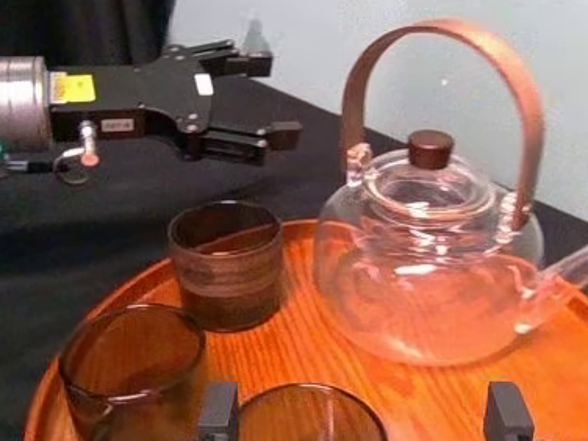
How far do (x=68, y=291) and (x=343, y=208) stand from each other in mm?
208

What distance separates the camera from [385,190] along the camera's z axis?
351 millimetres

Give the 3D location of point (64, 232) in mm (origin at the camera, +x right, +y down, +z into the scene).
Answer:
(-185, 9, 514)

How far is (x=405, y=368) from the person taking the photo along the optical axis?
35.4 centimetres

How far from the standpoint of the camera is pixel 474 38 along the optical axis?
0.302 metres

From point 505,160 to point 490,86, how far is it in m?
0.070

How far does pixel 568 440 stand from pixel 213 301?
0.210 m

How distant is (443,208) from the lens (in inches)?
13.13

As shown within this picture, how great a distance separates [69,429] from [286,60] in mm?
589

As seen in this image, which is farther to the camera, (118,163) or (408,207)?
(118,163)

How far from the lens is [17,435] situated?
32.9 centimetres

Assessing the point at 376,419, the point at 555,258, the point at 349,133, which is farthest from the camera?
the point at 555,258

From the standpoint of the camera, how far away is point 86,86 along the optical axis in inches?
15.21

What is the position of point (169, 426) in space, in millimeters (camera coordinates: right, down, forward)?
(-55, 92, 280)

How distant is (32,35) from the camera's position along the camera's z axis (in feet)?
3.271

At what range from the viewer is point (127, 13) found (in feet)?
3.252

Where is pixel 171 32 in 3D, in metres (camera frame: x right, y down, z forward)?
(-0.206, -0.318, 1.053)

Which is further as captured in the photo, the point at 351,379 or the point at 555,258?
the point at 555,258

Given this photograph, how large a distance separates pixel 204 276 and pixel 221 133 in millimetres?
88

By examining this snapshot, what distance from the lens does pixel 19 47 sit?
988 millimetres

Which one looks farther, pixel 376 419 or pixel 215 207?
pixel 215 207

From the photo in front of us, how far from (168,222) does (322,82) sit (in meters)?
0.326

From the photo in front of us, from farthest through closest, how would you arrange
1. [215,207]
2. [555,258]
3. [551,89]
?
[551,89]
[555,258]
[215,207]
